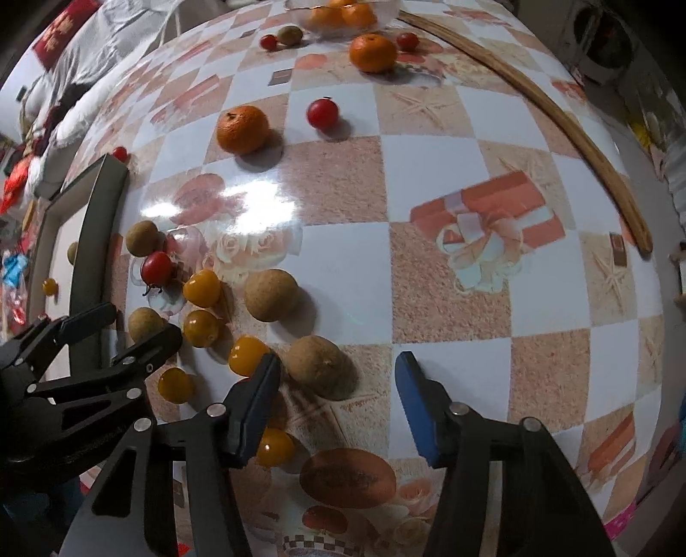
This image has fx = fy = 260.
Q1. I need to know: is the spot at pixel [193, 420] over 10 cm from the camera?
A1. Nope

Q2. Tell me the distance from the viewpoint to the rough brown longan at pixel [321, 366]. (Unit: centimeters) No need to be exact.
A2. 11

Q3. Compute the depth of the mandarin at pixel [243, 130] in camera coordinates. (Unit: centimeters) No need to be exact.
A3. 13

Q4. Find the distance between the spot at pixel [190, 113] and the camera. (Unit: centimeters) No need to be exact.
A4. 18

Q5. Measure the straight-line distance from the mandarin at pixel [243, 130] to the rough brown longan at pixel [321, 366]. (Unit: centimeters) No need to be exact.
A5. 14

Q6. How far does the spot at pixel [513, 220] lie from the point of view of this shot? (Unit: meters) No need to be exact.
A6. 0.12

